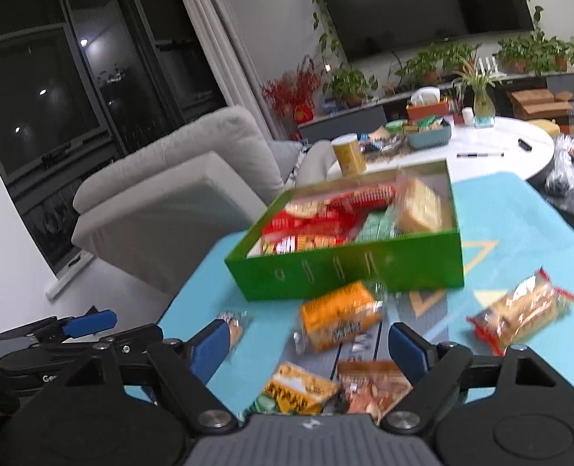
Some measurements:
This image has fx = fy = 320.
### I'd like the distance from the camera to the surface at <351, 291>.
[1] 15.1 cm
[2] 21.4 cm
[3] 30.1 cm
3

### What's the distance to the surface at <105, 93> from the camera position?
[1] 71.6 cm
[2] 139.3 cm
2

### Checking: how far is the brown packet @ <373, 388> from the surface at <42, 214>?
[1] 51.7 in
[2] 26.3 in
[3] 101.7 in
1

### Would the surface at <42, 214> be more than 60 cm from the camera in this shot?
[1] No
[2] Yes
2

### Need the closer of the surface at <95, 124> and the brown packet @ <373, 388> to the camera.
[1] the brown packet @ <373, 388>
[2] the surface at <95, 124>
1

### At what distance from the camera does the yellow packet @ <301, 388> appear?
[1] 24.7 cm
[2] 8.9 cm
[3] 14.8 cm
1

